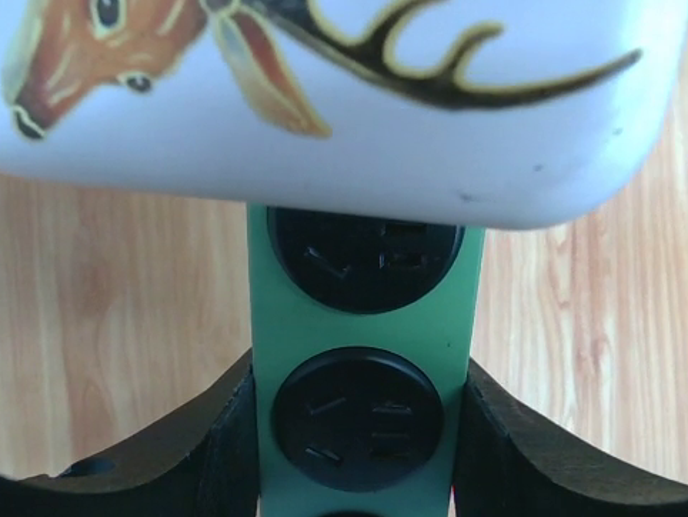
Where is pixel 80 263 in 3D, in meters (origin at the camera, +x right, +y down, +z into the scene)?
(-0.092, 0.002, 0.197)

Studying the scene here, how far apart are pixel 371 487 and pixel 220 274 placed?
0.110 m

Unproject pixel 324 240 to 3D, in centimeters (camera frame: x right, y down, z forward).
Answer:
(-0.3, -0.3, 10.4)

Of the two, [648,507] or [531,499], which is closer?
[648,507]

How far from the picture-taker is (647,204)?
0.805 ft

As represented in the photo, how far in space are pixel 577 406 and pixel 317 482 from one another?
0.160 m

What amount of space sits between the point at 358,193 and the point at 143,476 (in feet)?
0.149

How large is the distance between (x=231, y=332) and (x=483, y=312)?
3.99 inches

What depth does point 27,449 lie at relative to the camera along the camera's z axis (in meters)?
0.193

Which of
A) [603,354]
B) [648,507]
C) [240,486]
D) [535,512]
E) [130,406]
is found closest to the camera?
[648,507]

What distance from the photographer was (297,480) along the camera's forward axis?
12.6 cm

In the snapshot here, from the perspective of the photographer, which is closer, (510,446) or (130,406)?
(510,446)

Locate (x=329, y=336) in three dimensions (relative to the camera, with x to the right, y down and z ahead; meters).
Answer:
(-0.003, 0.016, 0.114)

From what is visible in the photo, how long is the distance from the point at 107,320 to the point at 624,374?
0.710ft

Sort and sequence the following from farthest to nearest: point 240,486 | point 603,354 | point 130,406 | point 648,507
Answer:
point 603,354 → point 130,406 → point 240,486 → point 648,507

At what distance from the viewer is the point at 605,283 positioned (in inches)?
9.47

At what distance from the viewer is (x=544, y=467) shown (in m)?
0.074

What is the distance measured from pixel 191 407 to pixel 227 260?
0.358 feet

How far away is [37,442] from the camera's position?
0.193 meters

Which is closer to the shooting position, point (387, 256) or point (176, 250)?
point (387, 256)

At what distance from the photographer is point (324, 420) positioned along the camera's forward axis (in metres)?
0.116

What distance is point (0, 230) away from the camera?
0.632ft

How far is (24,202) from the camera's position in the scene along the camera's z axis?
0.194 m
